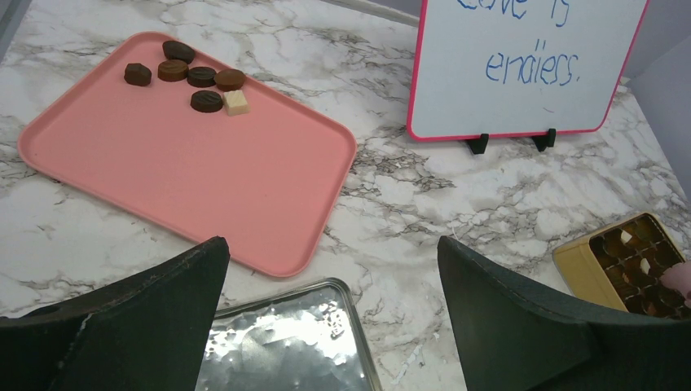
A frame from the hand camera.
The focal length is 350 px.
To slide the pink tray near 236,178 toward the centre of the photo, which side of it should I push, left or right?
Answer:
left
Relative to the pink tray near 236,178, is steering to the left a move away from or toward it?
Answer:
toward
